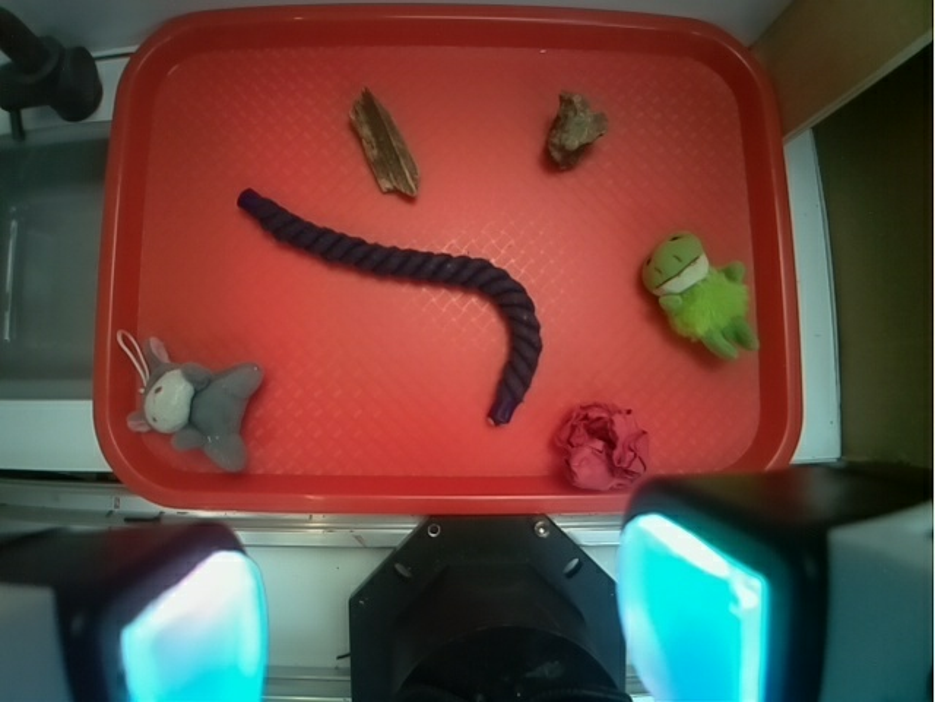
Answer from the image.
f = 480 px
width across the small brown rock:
26 millimetres
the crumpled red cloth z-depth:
263 millimetres
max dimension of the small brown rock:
38 millimetres
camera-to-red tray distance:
260 millimetres
